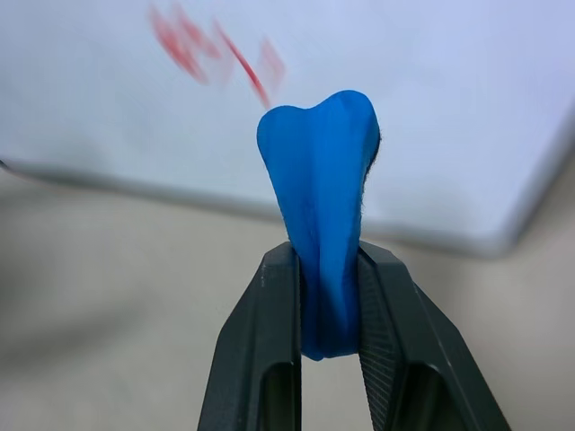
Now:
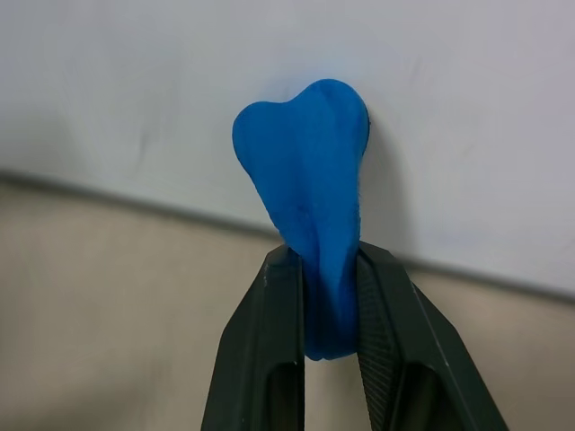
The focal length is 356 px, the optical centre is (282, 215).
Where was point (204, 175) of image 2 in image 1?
[179, 166]
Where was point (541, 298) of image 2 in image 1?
[416, 245]
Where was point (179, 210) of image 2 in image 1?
[165, 193]
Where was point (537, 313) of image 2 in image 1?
[413, 255]
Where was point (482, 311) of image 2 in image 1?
hidden
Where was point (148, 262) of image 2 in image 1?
[143, 228]
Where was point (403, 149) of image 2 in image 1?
hidden
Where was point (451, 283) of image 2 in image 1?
hidden
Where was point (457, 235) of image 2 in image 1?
hidden
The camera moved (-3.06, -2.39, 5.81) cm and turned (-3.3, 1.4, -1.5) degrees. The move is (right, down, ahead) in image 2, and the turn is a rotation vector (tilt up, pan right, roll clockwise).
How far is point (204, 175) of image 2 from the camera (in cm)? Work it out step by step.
Same point in image 1: (179, 166)
Lens distortion: small
With the camera's turn undone = (179, 166) rotated by (3.3, -1.4, 1.5) degrees = (170, 142)
Shift in x = 170 - 204 = -34 px
Pixels from centre = 170 - 282 = -112 px
Depth = (focal length * move right - pixels from centre * move ahead) / shift = (356 * (-3.06) - (-112) * 5.81) / (-34) = (-1089.36 - (-650.72)) / (-34) = -438.64 / (-34) = 12.9 cm
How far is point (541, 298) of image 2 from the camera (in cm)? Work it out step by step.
Same point in image 1: (416, 245)
Lens distortion: small
With the camera's turn undone = (416, 245) rotated by (3.3, -1.4, 1.5) degrees = (405, 228)
Shift in x = 405 - 541 = -136 px
Pixels from centre = 405 - 282 = 123 px
Depth = (focal length * move right - pixels from centre * move ahead) / shift = (356 * (-3.06) - 123 * 5.81) / (-136) = (-1089.36 - 714.63) / (-136) = -1803.99 / (-136) = 13.3 cm
